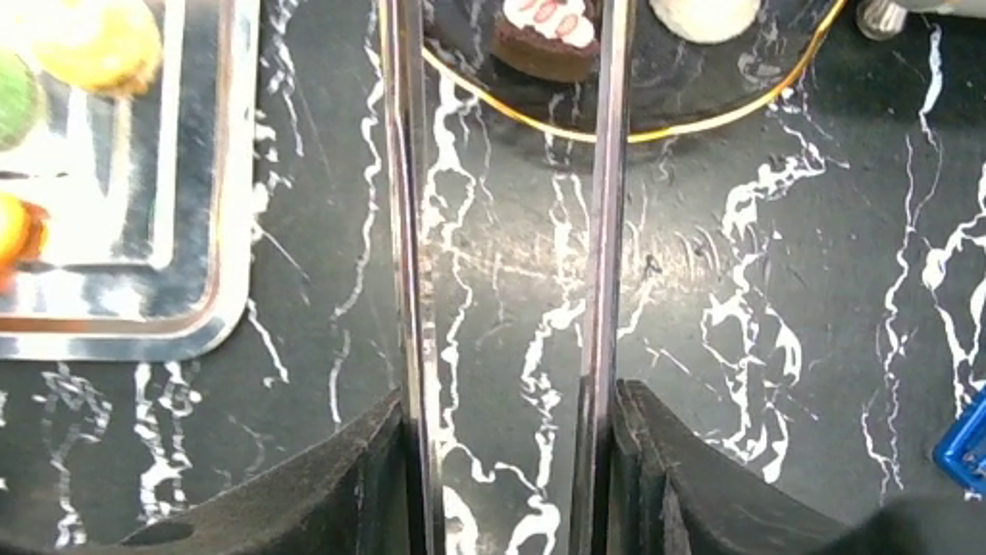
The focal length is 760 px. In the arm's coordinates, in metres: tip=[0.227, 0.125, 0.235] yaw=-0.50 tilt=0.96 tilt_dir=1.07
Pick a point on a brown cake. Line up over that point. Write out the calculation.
Brown cake: pixel (547, 16)
Where the gripper would land: (524, 380)
Gap right in the picture ~ 0.011 m
Gap up in the picture ~ 0.169 m
Picture right, in the arm's axes = (cos(yaw), sin(yaw)) = (cos(-0.50), sin(-0.50)) = (0.878, -0.479)
Picture up, in the arm's axes = (-sin(yaw), cos(yaw)) = (0.479, 0.878)
Move = gap right * picture right + gap up * picture up = 0.011 * (0.878, -0.479) + 0.169 * (0.479, 0.878) = (0.091, 0.143) m
New position = tip + move = (0.227, 0.125) + (0.091, 0.143) = (0.318, 0.268) m
Distance to move = sqrt(0.091**2 + 0.143**2) = 0.169 m
Already lined up (within 0.02 m)? 0.169 >= 0.02, so no
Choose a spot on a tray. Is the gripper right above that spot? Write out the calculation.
Tray: pixel (141, 180)
Where the gripper would land: (524, 380)
Gap right in the picture ~ -0.187 m
Gap up in the picture ~ 0.097 m
Picture right, in the arm's axes = (cos(yaw), sin(yaw)) = (cos(-0.50), sin(-0.50)) = (0.878, -0.479)
Picture up, in the arm's axes = (-sin(yaw), cos(yaw)) = (0.479, 0.878)
Move = gap right * picture right + gap up * picture up = -0.187 * (0.878, -0.479) + 0.097 * (0.479, 0.878) = (-0.118, 0.175) m
New position = tip + move = (0.227, 0.125) + (-0.118, 0.175) = (0.109, 0.300) m
Distance to move = sqrt((-0.118)**2 + 0.175**2) = 0.211 m
Lined up (within 0.02 m)? 0.211 >= 0.02, so no
